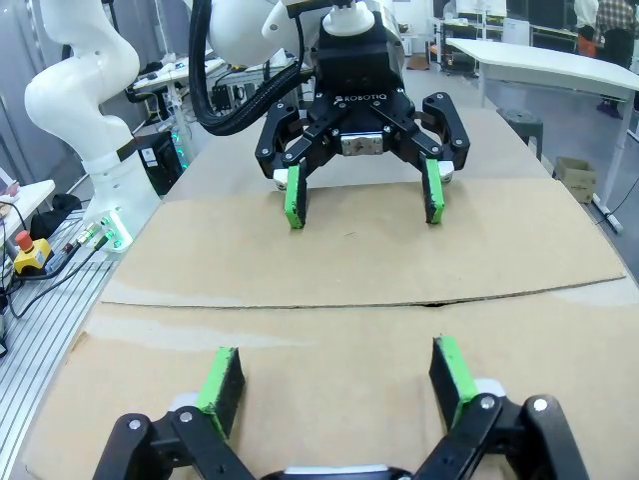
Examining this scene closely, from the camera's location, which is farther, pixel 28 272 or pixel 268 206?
pixel 28 272

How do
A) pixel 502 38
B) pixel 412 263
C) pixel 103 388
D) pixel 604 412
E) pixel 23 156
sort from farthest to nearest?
pixel 502 38
pixel 23 156
pixel 412 263
pixel 103 388
pixel 604 412

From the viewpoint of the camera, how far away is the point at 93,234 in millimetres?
633

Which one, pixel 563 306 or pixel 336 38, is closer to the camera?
pixel 563 306

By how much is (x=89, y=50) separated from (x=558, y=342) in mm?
720

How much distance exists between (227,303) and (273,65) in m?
1.973

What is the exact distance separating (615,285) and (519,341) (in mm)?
76

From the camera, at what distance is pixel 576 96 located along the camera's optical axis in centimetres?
347.7

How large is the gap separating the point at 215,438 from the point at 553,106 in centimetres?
428.7

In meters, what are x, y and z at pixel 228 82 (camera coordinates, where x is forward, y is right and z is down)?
(1.845, -0.524, -0.947)

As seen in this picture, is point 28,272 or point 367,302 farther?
point 28,272

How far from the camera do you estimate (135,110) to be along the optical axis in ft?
12.075

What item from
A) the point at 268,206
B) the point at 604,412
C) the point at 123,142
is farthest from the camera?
the point at 123,142

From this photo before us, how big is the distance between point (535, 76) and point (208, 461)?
59.74 inches

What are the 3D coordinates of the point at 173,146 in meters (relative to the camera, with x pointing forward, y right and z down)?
(2.119, -0.948, -0.664)

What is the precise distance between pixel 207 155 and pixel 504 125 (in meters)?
0.573

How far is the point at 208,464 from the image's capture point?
80 millimetres

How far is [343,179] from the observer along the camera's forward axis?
496 millimetres

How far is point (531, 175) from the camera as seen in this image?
1.514ft

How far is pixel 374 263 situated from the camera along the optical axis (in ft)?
0.678

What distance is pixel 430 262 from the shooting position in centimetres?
20.1

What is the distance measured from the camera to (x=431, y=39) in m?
4.618

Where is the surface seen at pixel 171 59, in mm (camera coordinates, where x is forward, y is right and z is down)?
(3674, -1807, -2299)
